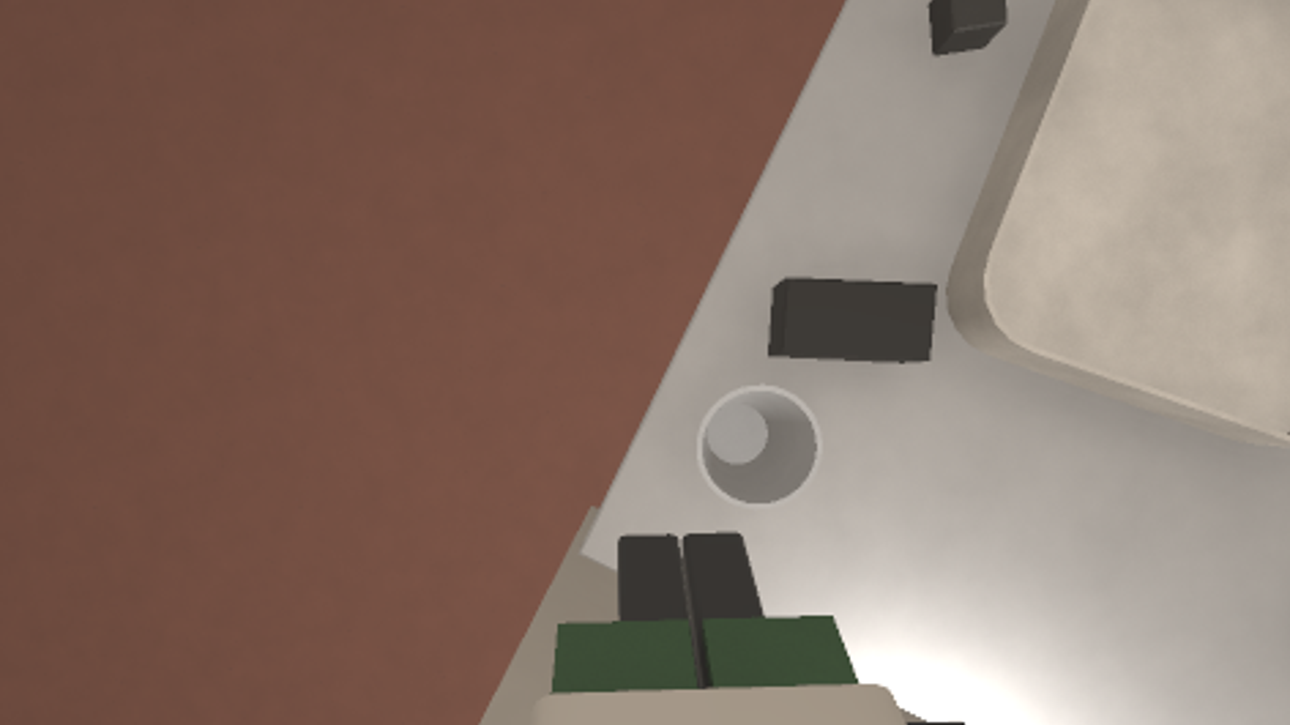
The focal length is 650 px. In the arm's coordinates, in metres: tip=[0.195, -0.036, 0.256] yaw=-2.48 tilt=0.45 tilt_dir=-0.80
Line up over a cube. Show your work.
Cube: pixel (968, 12)
Spot straight below the gripper: (663, 446)
Error right in the image ≈ 0.181 m
Error up in the image ≈ 0.251 m
Image right, in the arm's axes = (cos(yaw), sin(yaw)) = (cos(-2.48), sin(-2.48)) = (-0.789, -0.614)
Image up, in the arm's axes = (-sin(yaw), cos(yaw)) = (0.614, -0.789)
Move = error right × image right + error up × image up = 0.181 × (-0.789, -0.614) + 0.251 × (0.614, -0.789) = (0.011, -0.309) m
Target = tip + move = (0.195, -0.036) + (0.011, -0.309) = (0.206, -0.345) m
Distance to move = √(0.011² + (-0.309)²) = 0.309 m
Lined up before moving (within 0.02 m)? 0.309 ≥ 0.02, so no
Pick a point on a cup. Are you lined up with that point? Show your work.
Cup: pixel (758, 447)
Spot straight below the gripper: (663, 446)
Error right in the image ≈ 0.063 m
Error up in the image ≈ -0.001 m
Image right, in the arm's axes = (cos(yaw), sin(yaw)) = (cos(-2.48), sin(-2.48)) = (-0.789, -0.614)
Image up, in the arm's axes = (-sin(yaw), cos(yaw)) = (0.614, -0.789)
Move = error right × image right + error up × image up = 0.063 × (-0.789, -0.614) + (-0.001) × (0.614, -0.789) = (-0.050, -0.038) m
Target = tip + move = (0.195, -0.036) + (-0.050, -0.038) = (0.145, -0.074) m
Distance to move = √((-0.050)² + (-0.038)²) = 0.063 m
Lined up (within 0.02 m)? 0.063 ≥ 0.02, so no
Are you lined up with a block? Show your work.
Block: pixel (851, 321)
Spot straight below the gripper: (663, 446)
Error right in the image ≈ 0.111 m
Error up in the image ≈ 0.076 m
Image right, in the arm's axes = (cos(yaw), sin(yaw)) = (cos(-2.48), sin(-2.48)) = (-0.789, -0.614)
Image up, in the arm's axes = (-sin(yaw), cos(yaw)) = (0.614, -0.789)
Move = error right × image right + error up × image up = 0.111 × (-0.789, -0.614) + 0.076 × (0.614, -0.789) = (-0.041, -0.128) m
Target = tip + move = (0.195, -0.036) + (-0.041, -0.128) = (0.154, -0.164) m
Distance to move = √((-0.041)² + (-0.128)²) = 0.134 m
Lined up (within 0.02 m)? 0.134 ≥ 0.02, so no
